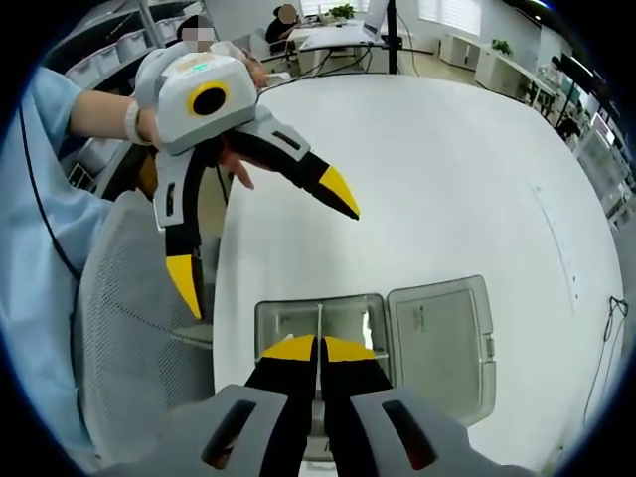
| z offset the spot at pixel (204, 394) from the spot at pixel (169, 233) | 0.085 m. |
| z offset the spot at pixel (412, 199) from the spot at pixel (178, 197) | 0.135 m. |
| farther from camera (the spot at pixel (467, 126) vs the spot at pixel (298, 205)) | The spot at pixel (467, 126). |
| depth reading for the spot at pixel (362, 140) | 0.322 m. |
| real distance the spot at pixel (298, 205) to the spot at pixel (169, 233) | 0.181 m. |
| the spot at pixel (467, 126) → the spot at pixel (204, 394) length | 0.685 m. |
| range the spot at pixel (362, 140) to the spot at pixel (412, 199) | 0.141 m. |
